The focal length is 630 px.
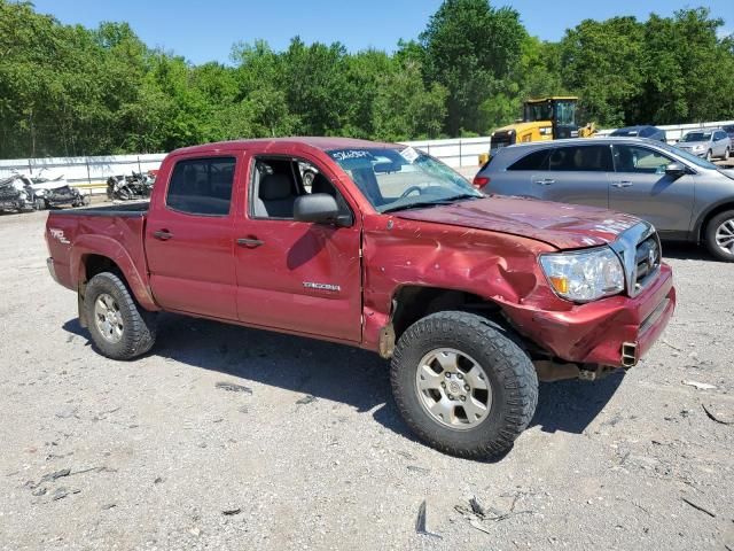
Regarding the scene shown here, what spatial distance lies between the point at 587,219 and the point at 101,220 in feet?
13.4

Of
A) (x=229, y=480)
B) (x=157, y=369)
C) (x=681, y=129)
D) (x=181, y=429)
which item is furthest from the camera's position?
(x=681, y=129)

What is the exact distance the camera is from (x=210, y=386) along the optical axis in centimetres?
502

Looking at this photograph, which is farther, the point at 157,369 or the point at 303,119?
the point at 303,119

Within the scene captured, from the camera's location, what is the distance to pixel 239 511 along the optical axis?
129 inches

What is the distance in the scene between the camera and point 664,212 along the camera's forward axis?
8.37 metres

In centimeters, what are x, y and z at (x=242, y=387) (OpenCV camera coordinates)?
(-97, 87, 494)

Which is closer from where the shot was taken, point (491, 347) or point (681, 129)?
point (491, 347)

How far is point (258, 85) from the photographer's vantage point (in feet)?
147

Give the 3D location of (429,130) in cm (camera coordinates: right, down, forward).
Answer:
(543, -1261, 5494)

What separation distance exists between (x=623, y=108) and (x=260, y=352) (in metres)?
67.6

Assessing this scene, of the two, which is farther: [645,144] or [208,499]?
[645,144]

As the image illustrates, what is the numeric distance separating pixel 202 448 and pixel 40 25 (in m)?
34.0

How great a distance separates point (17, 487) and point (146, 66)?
1903 inches

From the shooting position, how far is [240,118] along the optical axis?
40.9 meters

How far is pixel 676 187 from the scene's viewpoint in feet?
27.1

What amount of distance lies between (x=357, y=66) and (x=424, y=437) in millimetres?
49864

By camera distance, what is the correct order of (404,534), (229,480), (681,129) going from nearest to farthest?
(404,534), (229,480), (681,129)

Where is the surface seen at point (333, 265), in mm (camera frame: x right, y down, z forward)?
(-217, -62, 4047)

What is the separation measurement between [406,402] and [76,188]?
73.3 ft

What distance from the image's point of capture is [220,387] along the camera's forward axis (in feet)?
16.3

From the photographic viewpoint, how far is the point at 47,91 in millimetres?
30703

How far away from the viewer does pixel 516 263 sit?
3365mm
